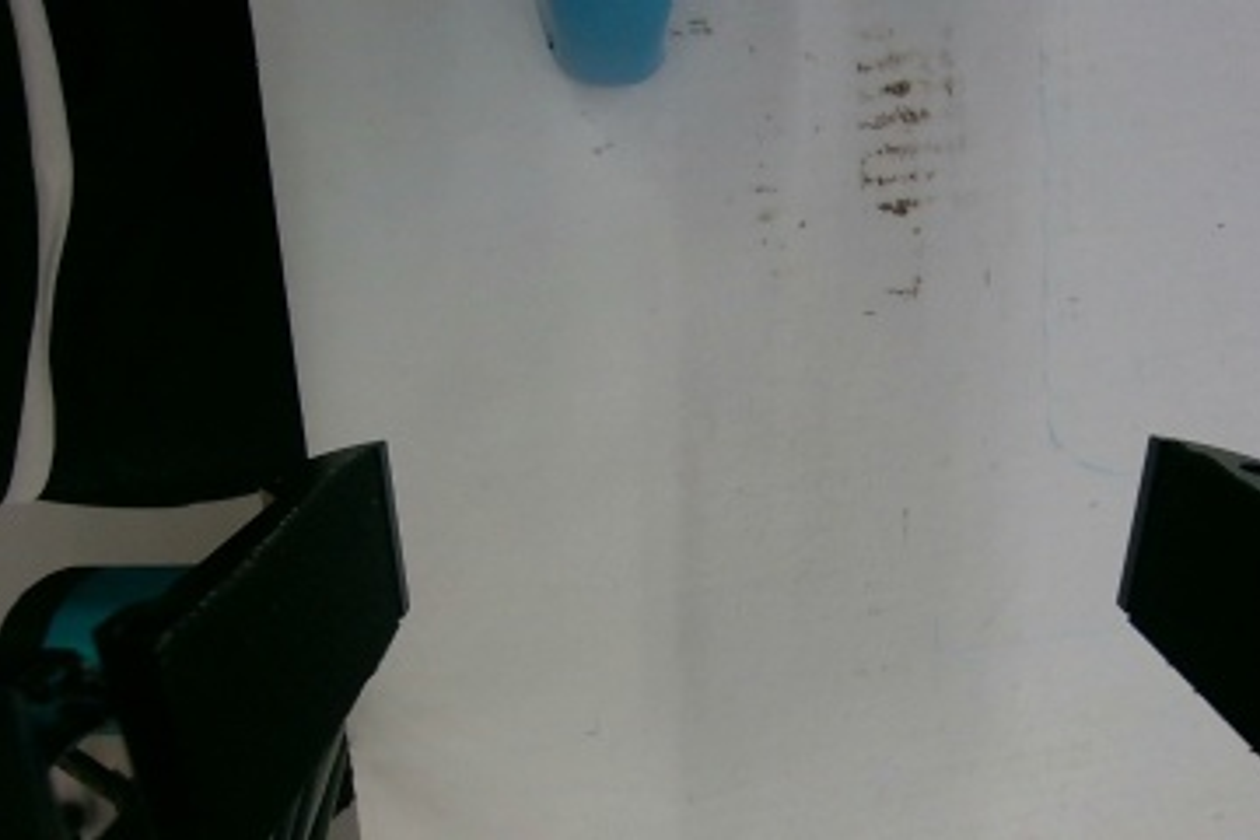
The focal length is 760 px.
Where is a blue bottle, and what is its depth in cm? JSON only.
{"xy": [610, 47], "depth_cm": 24.2}
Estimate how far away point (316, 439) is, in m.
0.29
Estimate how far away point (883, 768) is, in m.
0.33
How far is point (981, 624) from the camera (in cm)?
32.7
